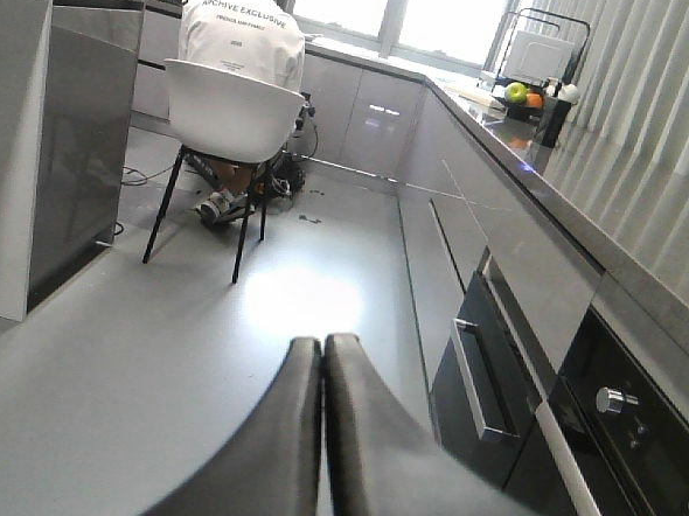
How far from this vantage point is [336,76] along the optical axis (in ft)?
12.492

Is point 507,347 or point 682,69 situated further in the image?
point 682,69

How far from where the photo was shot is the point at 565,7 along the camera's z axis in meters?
3.447

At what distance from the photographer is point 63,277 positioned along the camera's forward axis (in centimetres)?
190.2

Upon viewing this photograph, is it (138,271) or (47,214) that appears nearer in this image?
(47,214)

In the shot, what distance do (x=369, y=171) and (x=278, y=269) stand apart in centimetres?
183.2

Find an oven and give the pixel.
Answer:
[638, 419]

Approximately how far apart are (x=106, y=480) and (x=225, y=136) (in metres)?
1.258

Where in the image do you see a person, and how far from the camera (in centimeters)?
[246,33], 194.2 centimeters

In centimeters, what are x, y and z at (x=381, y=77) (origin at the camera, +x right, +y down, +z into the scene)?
(24.3, -119.8, 379.8)

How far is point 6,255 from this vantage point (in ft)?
5.226

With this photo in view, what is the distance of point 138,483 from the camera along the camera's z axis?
126.7 cm

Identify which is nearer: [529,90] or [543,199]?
[543,199]

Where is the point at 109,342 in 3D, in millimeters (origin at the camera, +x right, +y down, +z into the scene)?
(-687, 247, 1680)

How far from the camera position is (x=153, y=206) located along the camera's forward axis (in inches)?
107.14

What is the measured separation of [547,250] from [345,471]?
42.16 inches

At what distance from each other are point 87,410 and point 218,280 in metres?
0.855

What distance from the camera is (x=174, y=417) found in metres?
1.479

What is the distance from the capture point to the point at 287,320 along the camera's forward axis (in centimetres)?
207.2
